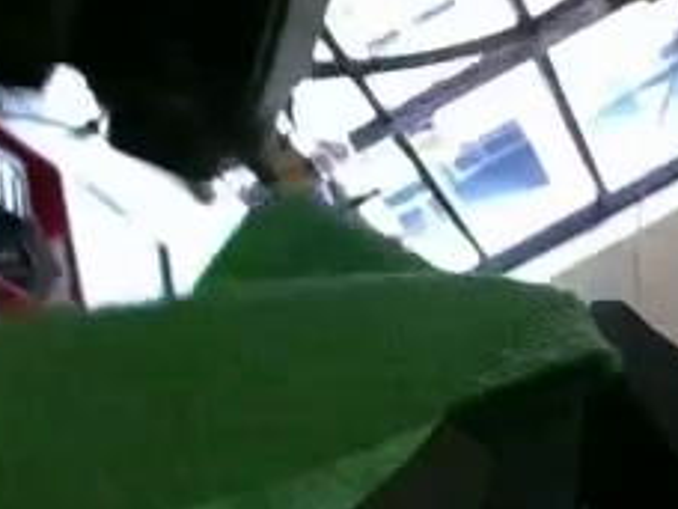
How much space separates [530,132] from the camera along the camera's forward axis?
14.270 ft

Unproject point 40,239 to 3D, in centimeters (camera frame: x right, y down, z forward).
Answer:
(-76.2, -4.6, 266.6)

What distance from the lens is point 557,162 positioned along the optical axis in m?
4.46

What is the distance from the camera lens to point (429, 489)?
65mm

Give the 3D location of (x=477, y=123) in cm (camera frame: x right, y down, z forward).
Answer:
(63.5, -59.3, 429.0)

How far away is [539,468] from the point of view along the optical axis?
0.07m

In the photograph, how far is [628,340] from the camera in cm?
8.9

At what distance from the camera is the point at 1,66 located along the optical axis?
0.20 m

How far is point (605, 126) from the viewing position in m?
4.35

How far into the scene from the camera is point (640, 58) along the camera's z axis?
163.67 inches

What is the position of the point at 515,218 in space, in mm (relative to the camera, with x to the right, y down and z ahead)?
(871, -173, 4615)

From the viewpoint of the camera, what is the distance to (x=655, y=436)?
2.80 inches
